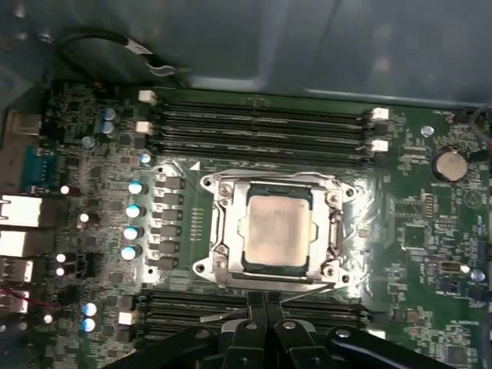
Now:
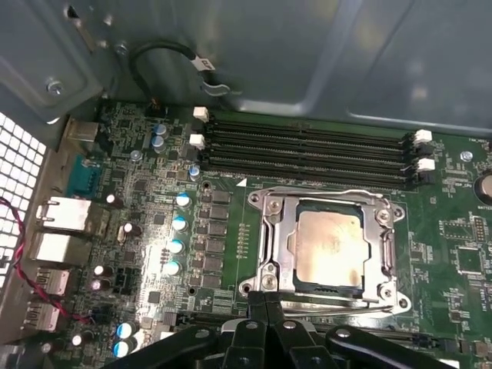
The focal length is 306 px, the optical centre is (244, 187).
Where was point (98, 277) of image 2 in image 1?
[62, 264]
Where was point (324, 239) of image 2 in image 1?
[273, 222]
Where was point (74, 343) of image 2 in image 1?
[47, 321]
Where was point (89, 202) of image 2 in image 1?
[40, 199]
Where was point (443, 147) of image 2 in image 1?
[404, 121]
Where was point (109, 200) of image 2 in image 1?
[64, 191]
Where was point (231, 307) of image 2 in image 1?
[186, 284]
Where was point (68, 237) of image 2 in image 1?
[24, 234]
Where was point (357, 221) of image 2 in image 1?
[307, 204]
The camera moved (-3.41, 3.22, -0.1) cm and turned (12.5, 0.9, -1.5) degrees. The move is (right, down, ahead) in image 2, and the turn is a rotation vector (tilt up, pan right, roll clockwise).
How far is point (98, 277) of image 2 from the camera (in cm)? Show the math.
In image 1: (62, 264)
Lens distortion: small
Corrected for the turn = (62, 264) rotated by (-12.5, -0.9, 1.5) degrees = (37, 336)
Disparity in x = 37 - 98 = -61 px
Pixels from centre = 37 - 244 = -207 px
Depth = (focal length * move right - pixels from centre * move ahead) / disparity = (306 * (-3.41) - (-207) * (-0.1)) / (-61) = (-1043.46 - 20.7) / (-61) = -1064.16 / (-61) = 17.4 cm
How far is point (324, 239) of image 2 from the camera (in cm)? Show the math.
In image 1: (273, 222)
Lens distortion: small
Corrected for the turn = (273, 222) rotated by (-12.5, -0.9, 1.5) degrees = (268, 293)
Disparity in x = 268 - 324 = -56 px
Pixels from centre = 268 - 244 = 24 px
Depth = (focal length * move right - pixels from centre * move ahead) / disparity = (306 * (-3.41) - 24 * (-0.1)) / (-56) = (-1043.46 - (-2.4)) / (-56) = -1041.06 / (-56) = 18.6 cm
